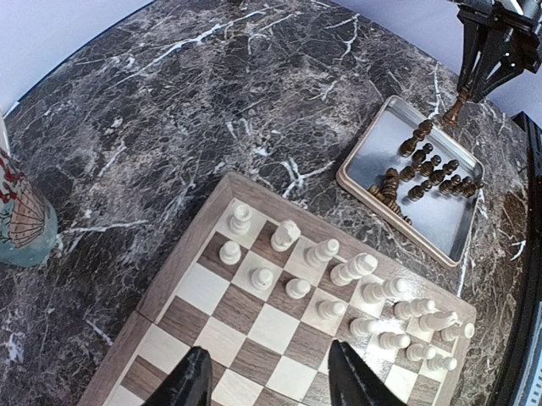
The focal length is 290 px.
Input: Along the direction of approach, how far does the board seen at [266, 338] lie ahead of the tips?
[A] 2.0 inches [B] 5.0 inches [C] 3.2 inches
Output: C
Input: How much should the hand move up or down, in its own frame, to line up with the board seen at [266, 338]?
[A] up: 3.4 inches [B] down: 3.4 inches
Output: B
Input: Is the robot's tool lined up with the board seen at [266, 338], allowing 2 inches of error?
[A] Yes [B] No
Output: B
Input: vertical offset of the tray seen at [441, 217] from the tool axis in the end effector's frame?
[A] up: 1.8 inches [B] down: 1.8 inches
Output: B
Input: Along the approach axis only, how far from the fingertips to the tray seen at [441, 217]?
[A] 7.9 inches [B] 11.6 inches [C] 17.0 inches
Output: A
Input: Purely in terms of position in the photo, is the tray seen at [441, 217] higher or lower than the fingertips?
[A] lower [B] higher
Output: B
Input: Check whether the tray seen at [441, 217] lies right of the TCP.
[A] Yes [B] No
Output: A
